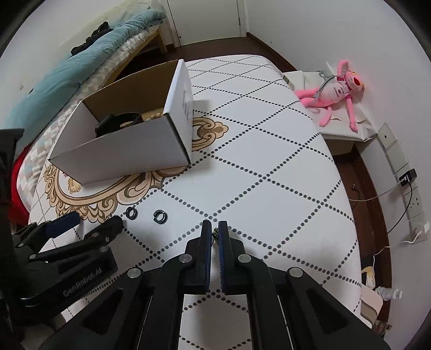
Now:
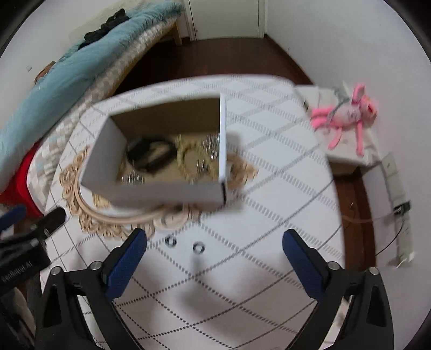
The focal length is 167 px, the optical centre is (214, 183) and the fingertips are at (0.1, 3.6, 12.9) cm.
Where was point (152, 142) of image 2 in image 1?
[122, 123]
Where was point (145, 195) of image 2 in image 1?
[105, 162]
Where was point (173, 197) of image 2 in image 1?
[130, 159]
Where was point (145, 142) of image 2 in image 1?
[112, 119]
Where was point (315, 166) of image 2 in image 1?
[294, 118]
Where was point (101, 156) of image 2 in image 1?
[71, 138]
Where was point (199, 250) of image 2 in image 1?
[160, 219]
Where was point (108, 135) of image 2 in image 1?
[80, 119]
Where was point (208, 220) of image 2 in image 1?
[171, 184]
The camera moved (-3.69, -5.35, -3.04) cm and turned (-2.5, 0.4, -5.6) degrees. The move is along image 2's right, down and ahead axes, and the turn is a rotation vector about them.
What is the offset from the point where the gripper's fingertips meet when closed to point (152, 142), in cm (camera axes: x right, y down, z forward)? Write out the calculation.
Same point in image 1: (122, 123)
Lens distortion: too large to triangulate
Estimated depth ≈ 23.5 cm
Right of the camera ≈ -9.3 cm
Down from the camera ≈ -6.1 cm
Offset = (right, down, depth) − fingertips = (-9.3, -6.1, 23.5) − (0.1, 3.6, 12.9) = (-9.4, -9.7, 10.6) cm
Would the fingertips close on that exact spot? no
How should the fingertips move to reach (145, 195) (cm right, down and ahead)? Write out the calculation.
Same point in image 1: (105, 162)
Lens distortion: too large to triangulate
Estimated depth ≈ 17.6 cm
Right of the camera ≈ -7.7 cm
Down from the camera ≈ 1.4 cm
Offset = (right, down, depth) − fingertips = (-7.7, 1.4, 17.6) − (0.1, 3.6, 12.9) = (-7.8, -2.2, 4.7) cm
Would the fingertips close on that exact spot? no
